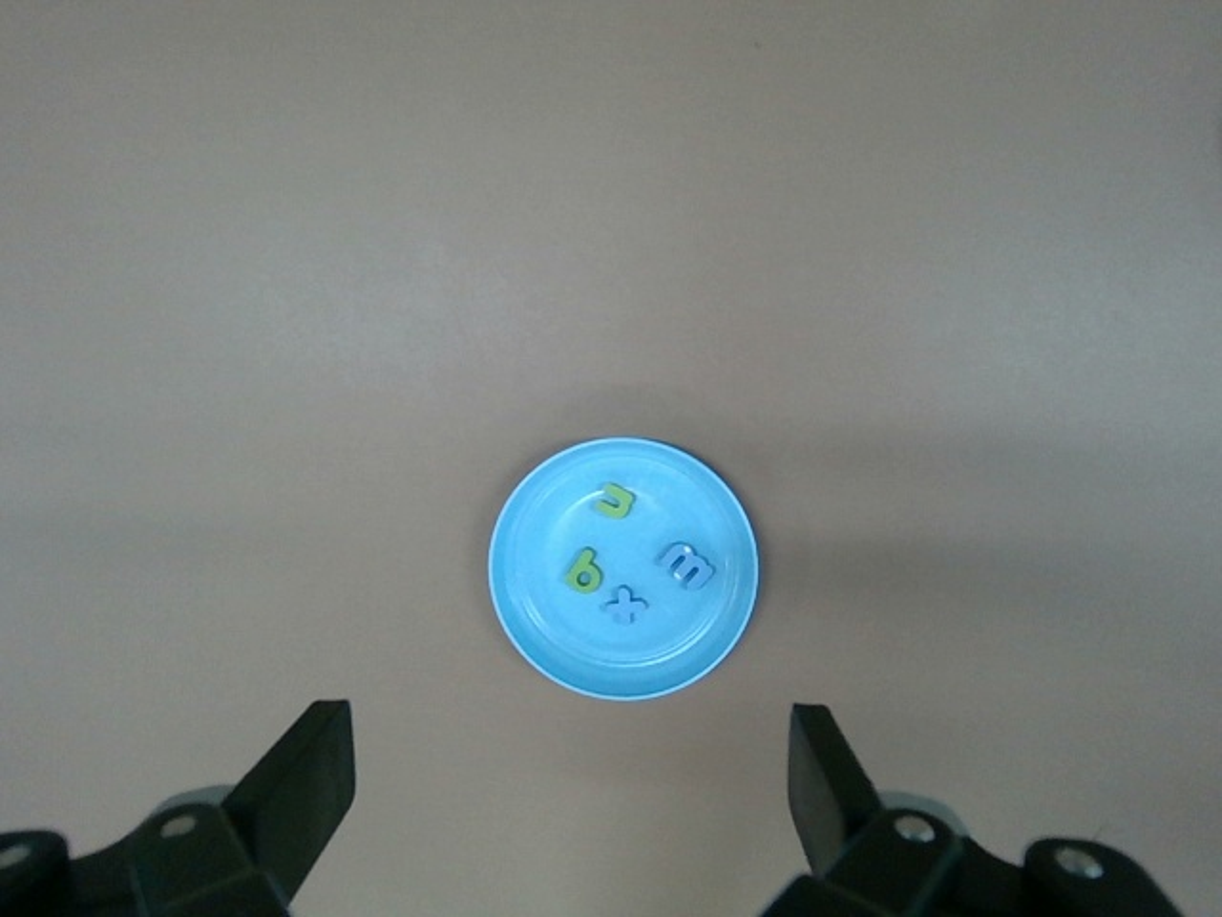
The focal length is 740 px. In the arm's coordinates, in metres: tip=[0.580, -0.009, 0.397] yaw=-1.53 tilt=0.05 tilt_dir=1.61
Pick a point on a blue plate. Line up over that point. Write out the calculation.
Blue plate: at (669, 640)
Going straight down, the gripper lands at: (628, 502)
Gap right in the picture ≈ 0.030 m
Gap up in the picture ≈ -0.108 m
Picture right, in the arm's axes = (cos(yaw), sin(yaw)) = (cos(-1.53), sin(-1.53)) = (0.041, -0.999)
Picture up, in the arm's axes = (-sin(yaw), cos(yaw)) = (0.999, 0.041)
Move = gap right × picture right + gap up × picture up = 0.030 × (0.041, -0.999) + (-0.108) × (0.999, 0.041) = (-0.107, -0.034) m
Goal = tip + move = (0.580, -0.009) + (-0.107, -0.034) = (0.473, -0.043) m
Length of the move = √((-0.107)² + (-0.034)²) = 0.112 m
Lined up already (within 0.02 m)? 0.112 ≥ 0.02, so no
